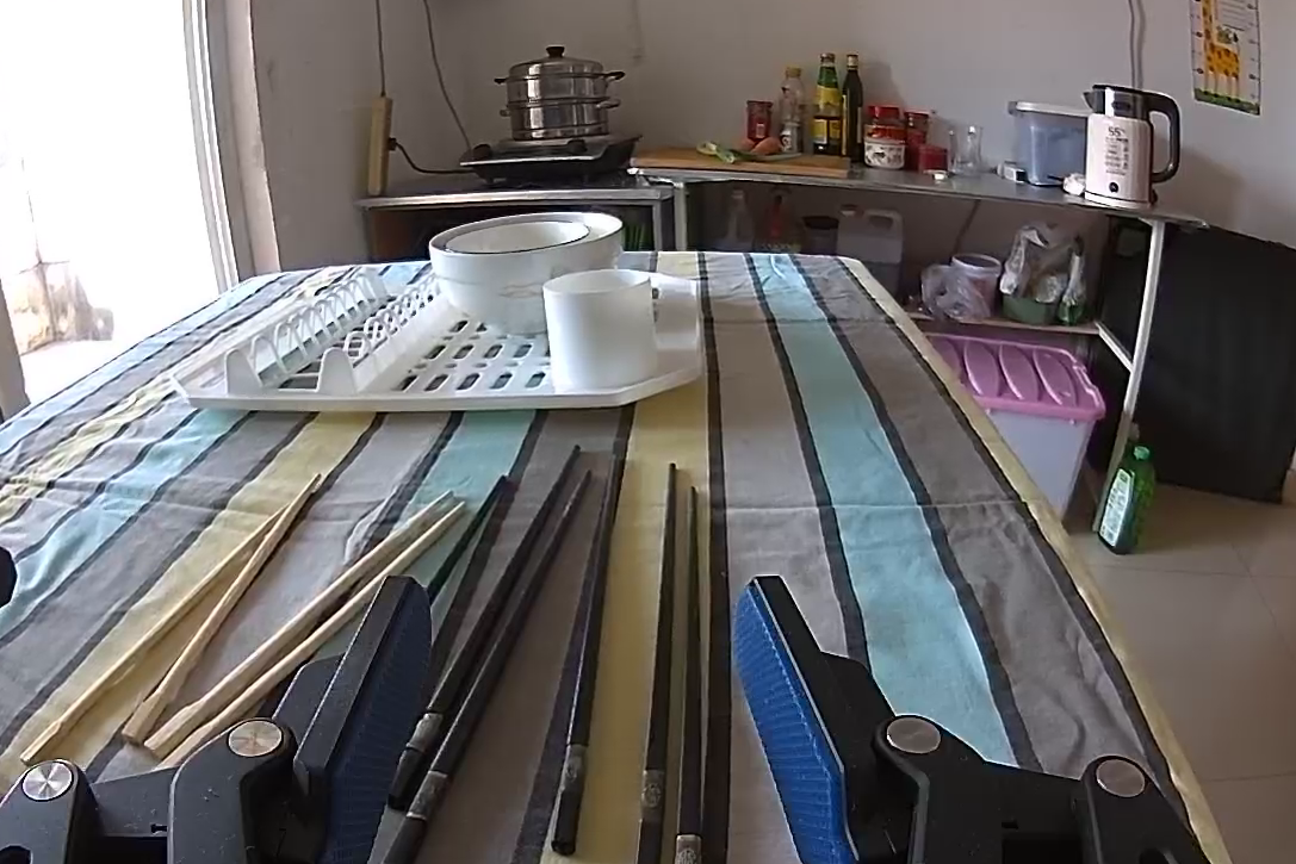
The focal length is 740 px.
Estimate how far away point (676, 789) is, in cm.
19.9
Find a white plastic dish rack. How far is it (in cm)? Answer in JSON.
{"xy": [459, 356], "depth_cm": 54.5}
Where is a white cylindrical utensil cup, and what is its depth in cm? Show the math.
Pixel: (597, 314)
Opposite edges: (548, 335), (655, 325)
Size in pixels = sqrt((655 - 548)**2 + (335 - 325)**2) = 107 px
Actual size ~ 6.5 cm
Distance = focal length * actual size / size in pixels = 740 * 6.5 / 107 = 45.0 cm
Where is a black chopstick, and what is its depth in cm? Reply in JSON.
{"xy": [664, 614], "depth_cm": 27.5}
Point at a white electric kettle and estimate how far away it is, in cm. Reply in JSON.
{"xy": [1121, 173], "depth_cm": 105.7}
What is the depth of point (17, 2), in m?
2.005
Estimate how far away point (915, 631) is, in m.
0.252
